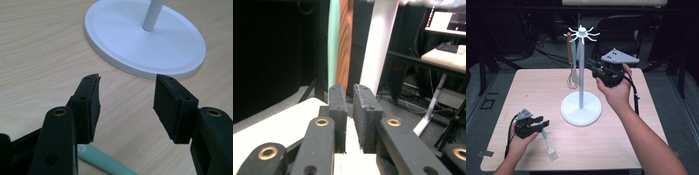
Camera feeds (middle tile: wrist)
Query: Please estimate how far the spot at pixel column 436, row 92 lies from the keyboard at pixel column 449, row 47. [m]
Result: Around 0.40 m
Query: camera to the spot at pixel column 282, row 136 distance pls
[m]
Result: Around 0.51 m
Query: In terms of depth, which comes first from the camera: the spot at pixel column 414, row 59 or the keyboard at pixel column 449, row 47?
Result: The spot at pixel column 414, row 59
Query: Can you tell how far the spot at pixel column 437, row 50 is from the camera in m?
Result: Around 1.33 m
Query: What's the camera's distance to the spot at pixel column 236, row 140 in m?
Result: Around 0.47 m
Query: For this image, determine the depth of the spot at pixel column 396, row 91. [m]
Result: Around 1.83 m
